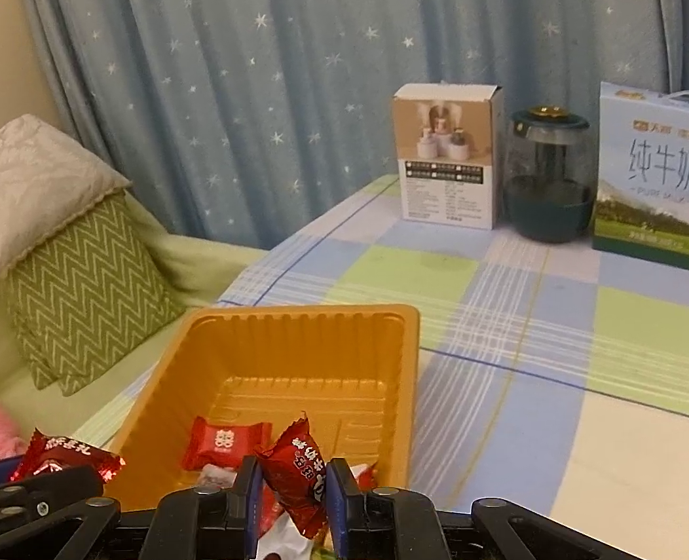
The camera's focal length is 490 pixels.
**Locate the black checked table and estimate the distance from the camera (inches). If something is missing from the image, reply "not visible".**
not visible

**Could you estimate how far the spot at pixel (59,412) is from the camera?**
roughly 37.0 inches

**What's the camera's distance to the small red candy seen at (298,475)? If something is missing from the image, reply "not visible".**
roughly 5.2 inches

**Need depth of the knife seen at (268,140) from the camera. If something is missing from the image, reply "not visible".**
not visible

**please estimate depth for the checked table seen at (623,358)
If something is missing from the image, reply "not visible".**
roughly 16.2 inches

